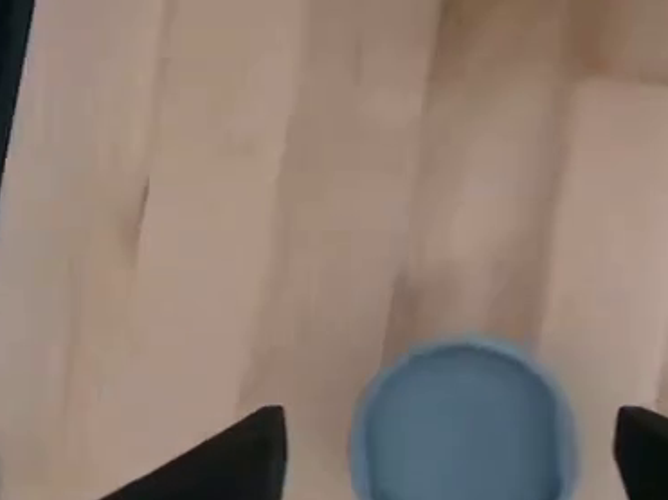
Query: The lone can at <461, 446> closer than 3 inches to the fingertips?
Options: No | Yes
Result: Yes
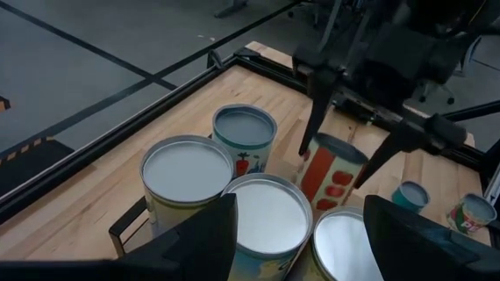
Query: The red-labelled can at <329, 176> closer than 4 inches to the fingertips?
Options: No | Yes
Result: No
